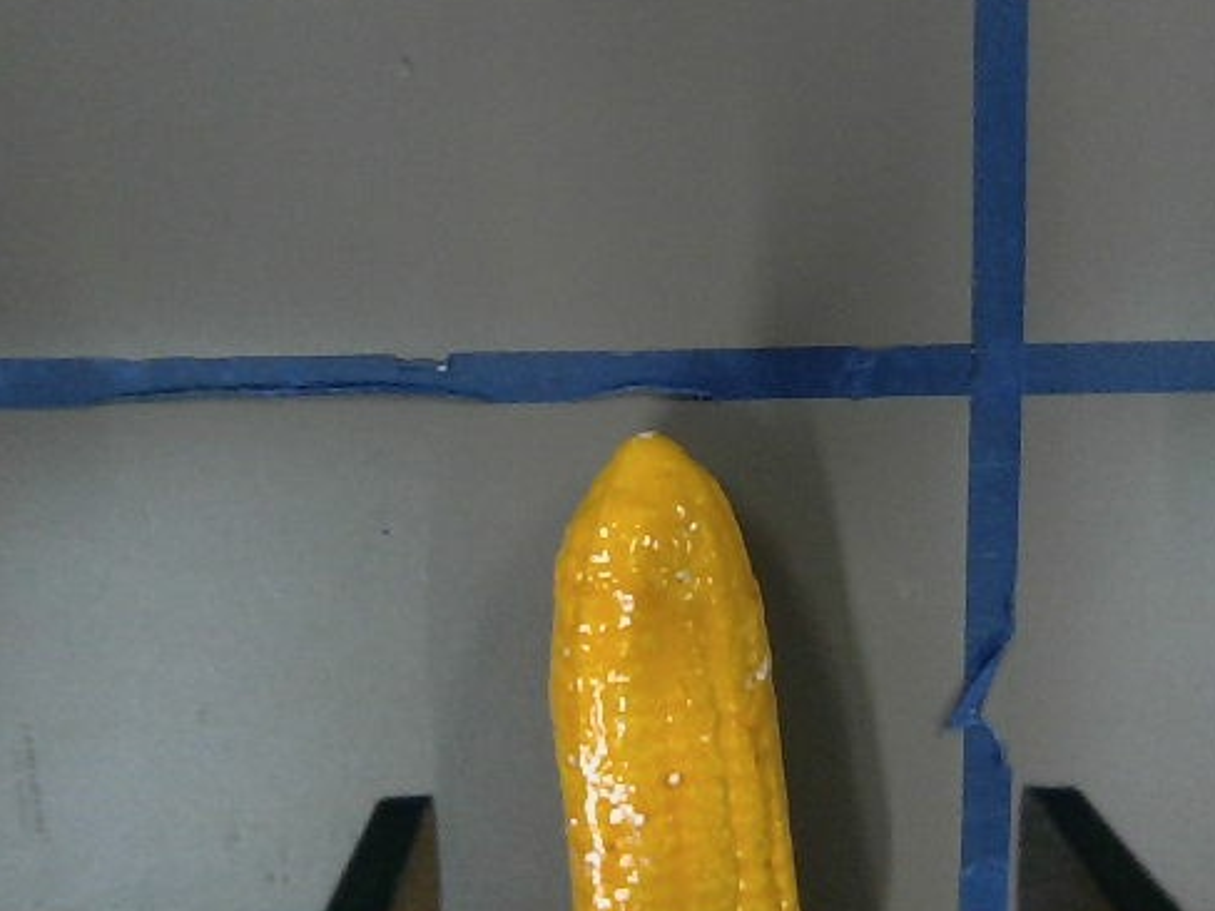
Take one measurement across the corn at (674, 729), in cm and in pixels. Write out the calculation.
Real size ~ 3.9 cm
Endpoints: (556, 741), (777, 720)
Apparent size = sqrt((777 - 556)**2 + (741 - 720)**2) = 222 px
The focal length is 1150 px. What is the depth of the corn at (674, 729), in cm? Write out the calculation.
Depth = focal length * real size / apparent size = 1150 * 3.9 / 222 = 20.2 cm
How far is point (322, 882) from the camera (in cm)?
23.3
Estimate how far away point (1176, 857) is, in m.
0.23
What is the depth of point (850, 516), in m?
0.22
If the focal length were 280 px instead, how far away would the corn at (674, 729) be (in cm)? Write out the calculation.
Depth = focal length * real size / apparent size = 280 * 3.9 / 222 = 4.9 cm
